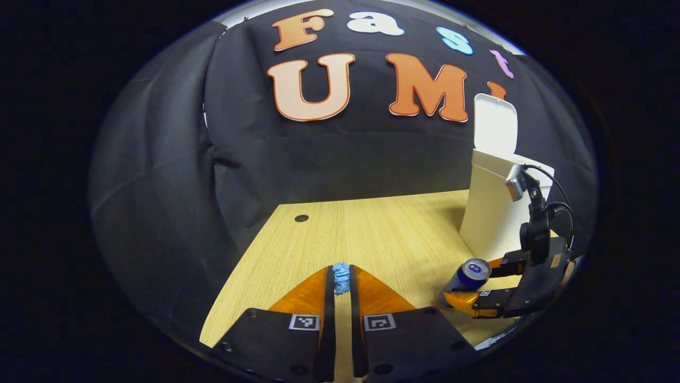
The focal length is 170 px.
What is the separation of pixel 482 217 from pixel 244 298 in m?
0.62

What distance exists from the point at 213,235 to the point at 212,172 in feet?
0.91

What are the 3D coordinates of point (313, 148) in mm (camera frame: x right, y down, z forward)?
(-88, -192, 590)

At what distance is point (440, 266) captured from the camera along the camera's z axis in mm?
334

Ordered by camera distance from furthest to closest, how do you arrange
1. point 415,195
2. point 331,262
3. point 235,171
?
point 415,195 → point 235,171 → point 331,262

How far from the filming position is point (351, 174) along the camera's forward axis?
0.65 m

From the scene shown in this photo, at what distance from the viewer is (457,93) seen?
438 mm

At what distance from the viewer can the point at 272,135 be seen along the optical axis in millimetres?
556

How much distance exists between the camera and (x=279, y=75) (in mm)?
424

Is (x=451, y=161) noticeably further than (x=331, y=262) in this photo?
Yes

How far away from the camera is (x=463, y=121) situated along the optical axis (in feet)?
1.65

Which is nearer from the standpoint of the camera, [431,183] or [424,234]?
[424,234]

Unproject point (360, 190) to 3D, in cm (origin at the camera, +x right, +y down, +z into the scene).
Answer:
(9.2, -2.2, 69.6)

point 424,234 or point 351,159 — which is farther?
point 351,159

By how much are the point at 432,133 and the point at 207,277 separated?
3.621 ft

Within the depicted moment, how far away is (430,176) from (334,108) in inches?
19.54

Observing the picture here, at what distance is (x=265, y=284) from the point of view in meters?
0.33

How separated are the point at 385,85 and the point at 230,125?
1.887ft

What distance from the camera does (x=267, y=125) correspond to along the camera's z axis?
0.53 m

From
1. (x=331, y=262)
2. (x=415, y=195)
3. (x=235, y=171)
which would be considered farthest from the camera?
(x=415, y=195)

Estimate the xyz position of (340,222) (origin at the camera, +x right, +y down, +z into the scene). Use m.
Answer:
(0.007, 0.108, 0.586)

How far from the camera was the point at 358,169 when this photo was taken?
2.099ft

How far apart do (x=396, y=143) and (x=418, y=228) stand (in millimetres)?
353
